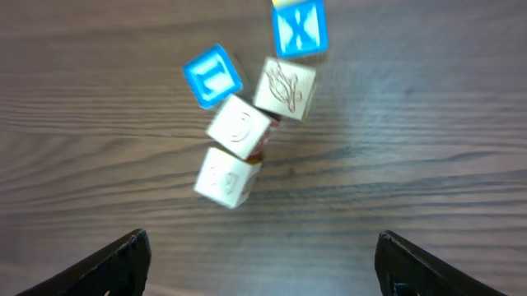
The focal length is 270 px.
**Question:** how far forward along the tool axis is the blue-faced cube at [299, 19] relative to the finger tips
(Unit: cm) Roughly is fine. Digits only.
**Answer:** 10

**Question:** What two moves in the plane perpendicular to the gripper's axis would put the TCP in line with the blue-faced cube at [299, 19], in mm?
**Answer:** right by 21; up by 74

